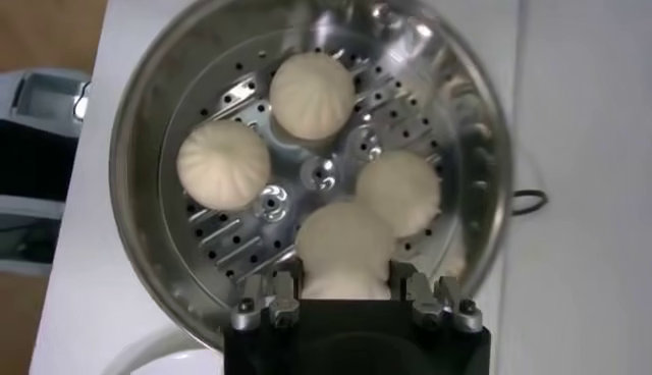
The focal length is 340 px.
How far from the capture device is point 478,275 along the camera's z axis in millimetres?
255

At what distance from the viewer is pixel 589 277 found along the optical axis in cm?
49.1

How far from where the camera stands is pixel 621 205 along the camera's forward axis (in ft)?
1.668

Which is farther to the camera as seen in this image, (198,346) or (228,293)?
(198,346)

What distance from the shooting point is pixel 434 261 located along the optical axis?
1.046ft

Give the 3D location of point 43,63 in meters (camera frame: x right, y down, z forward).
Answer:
(-0.976, -0.435, 1.142)

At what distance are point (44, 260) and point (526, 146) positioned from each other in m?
1.157

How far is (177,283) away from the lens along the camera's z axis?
266 mm

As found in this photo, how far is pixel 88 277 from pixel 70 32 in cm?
116.2

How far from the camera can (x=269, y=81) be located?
1.045 ft

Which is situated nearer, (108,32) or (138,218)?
(138,218)

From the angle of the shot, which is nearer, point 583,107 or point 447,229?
point 447,229

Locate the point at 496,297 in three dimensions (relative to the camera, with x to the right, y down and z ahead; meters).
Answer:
(0.235, 0.149, 0.474)

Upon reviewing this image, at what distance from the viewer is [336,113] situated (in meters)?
0.292

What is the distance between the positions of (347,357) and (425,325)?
0.135 feet

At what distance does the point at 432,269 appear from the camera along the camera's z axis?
0.318 metres

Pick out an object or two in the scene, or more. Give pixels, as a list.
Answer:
- smooth domed bun [344,248]

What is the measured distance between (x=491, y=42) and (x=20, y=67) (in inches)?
56.80
